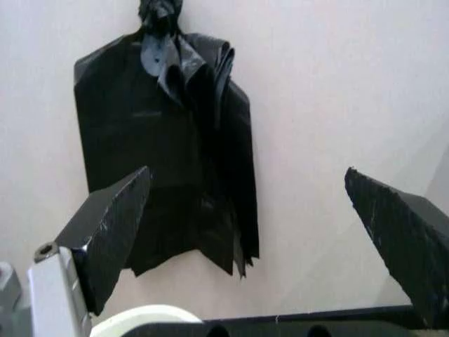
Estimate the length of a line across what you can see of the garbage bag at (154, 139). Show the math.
Actual size: about 30.0 cm
Edge pixels: (82, 145), (250, 133)
Apparent size = sqrt((250 - 82)^2 + (145 - 133)^2) = 168 px
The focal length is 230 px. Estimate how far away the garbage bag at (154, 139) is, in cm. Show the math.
Distance = focal length * actual size / apparent size = 230 * 30.0 / 168 = 41.1 cm
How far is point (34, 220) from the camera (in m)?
0.551
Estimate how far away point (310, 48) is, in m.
0.418
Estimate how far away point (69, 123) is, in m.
0.490
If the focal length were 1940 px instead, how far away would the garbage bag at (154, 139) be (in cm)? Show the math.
Distance = focal length * actual size / apparent size = 1940 * 30.0 / 168 = 346.4 cm
